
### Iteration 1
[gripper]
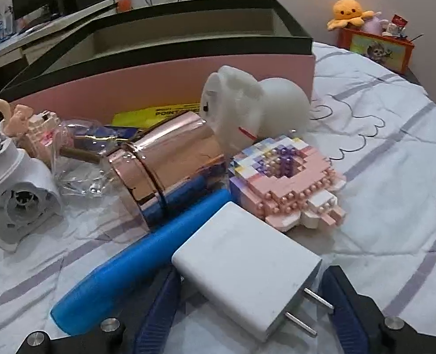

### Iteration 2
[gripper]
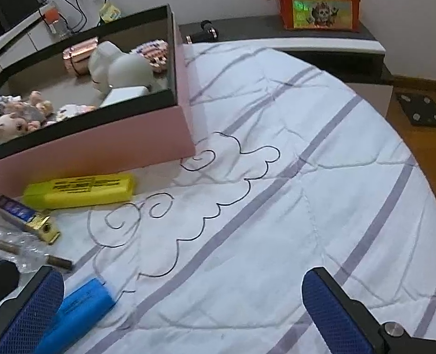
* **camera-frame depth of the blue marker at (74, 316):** 13cm
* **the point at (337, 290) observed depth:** 9cm
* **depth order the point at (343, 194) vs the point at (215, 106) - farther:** the point at (215, 106)
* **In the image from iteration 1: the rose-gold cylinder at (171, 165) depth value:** 13cm
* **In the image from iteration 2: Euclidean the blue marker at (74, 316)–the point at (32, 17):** 142cm
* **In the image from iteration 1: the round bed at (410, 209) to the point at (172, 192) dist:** 13cm
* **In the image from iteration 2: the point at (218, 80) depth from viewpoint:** 27cm
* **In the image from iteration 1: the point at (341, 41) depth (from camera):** 101cm
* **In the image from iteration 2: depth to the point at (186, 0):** 114cm
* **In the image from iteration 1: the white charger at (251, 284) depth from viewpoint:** 9cm
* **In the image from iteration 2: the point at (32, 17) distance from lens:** 98cm
